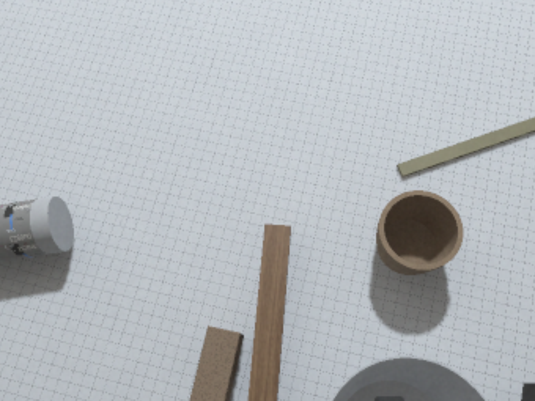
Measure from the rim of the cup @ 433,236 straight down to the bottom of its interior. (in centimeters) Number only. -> 4.4
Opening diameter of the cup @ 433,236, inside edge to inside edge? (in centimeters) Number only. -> 5.8
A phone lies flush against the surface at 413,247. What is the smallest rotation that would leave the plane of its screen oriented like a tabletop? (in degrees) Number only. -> 0
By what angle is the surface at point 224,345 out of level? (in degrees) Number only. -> 0
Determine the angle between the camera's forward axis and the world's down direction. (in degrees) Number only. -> 21
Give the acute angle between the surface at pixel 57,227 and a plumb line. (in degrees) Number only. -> 0
